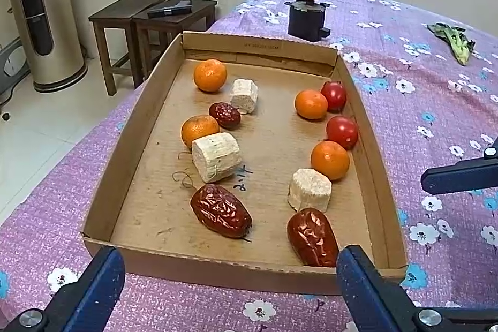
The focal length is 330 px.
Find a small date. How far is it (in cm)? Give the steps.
Pixel: (225, 114)
Endpoints: (215, 103), (237, 127)
Size in pixels = √((237 − 215)² + (127 − 103)²) = 33 px
Physical size ≈ 3.1 cm
Distance = focal length × physical size ÷ size in pixels = 330 × 3.1 ÷ 33 = 31.0 cm
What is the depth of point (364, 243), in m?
0.23
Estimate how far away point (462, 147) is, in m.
0.32
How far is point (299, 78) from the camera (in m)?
0.40
